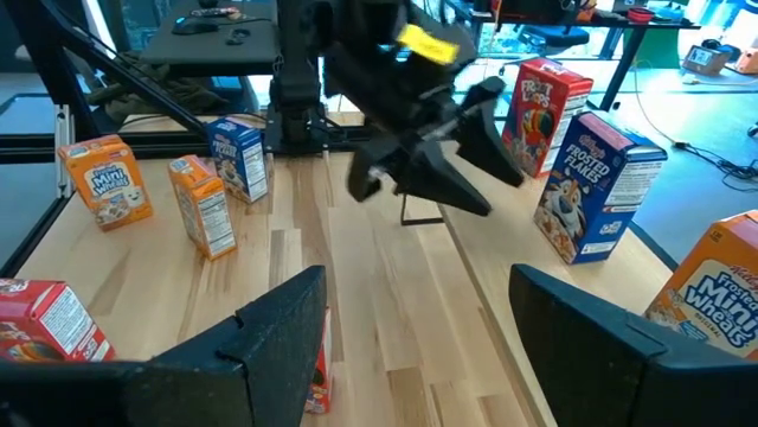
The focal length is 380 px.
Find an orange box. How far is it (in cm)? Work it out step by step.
Location: (98, 159)
Edge pixels: (90, 139), (121, 225)
Size in pixels = √((121 - 90)² + (225 - 139)²) = 91 px
True size ≈ 12.9 cm
Depth = focal length × true size / size in pixels = 380 × 12.9 / 91 = 53.9 cm
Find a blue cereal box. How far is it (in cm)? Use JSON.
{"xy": [609, 160], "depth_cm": 30.5}
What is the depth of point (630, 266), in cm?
37.1
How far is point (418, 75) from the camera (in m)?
0.301
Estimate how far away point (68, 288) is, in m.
0.344
